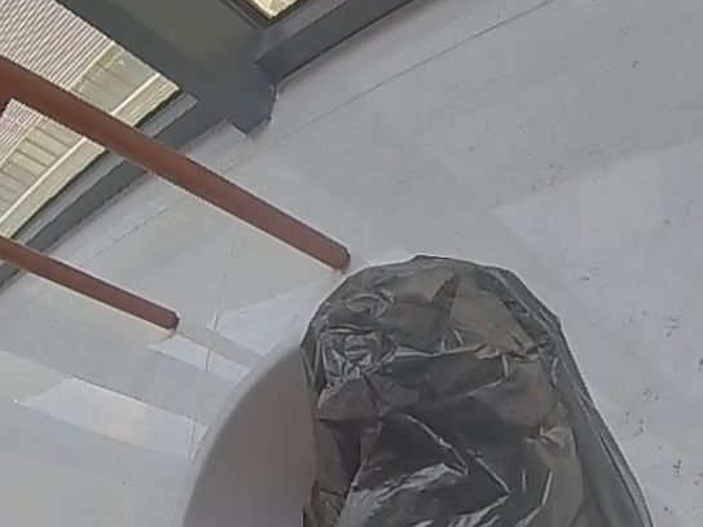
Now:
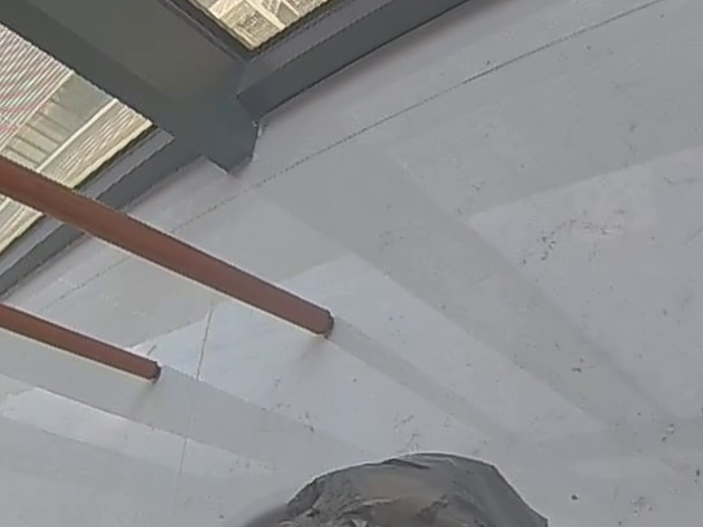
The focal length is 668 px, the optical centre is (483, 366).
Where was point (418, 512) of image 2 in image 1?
[443, 282]
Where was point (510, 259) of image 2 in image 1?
[520, 186]
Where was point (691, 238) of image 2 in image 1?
[690, 156]
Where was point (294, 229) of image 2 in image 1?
[311, 179]
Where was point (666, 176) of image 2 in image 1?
[665, 104]
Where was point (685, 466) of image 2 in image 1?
[689, 357]
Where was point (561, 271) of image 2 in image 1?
[568, 193]
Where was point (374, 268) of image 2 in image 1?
[389, 206]
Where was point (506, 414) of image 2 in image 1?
hidden
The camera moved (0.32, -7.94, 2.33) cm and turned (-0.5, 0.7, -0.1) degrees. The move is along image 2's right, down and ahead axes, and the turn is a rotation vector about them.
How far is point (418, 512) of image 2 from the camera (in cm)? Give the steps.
Same point in image 1: (443, 282)
Lens distortion: small
With the camera's turn undone = (443, 282) rotated by (0.5, -0.7, 0.1) degrees = (435, 276)
Parallax in y = 276 - 512 = -236 px
Pixels from centre = 276 - 366 = -90 px
Depth = (focal length · move down - pixels from centre · move ahead) / parallax = (668 · (-7.94) - (-90) · 2.33) / (-236) = (-5303.92 - (-209.7)) / (-236) = -5094.22 / (-236) = 21.6 cm
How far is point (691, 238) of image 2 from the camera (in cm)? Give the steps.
Same point in image 1: (690, 156)
Lens distortion: too large to triangulate
Depth by eye ≈ 51.1 cm
